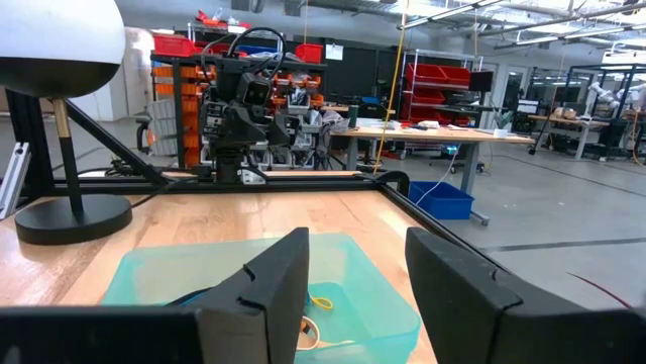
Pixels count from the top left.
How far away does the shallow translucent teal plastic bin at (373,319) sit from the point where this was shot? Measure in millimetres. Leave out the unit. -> 348
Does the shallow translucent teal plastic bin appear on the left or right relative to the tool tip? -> right
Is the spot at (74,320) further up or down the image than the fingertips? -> down
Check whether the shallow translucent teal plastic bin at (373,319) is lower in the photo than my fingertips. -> yes
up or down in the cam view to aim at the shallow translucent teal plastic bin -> down
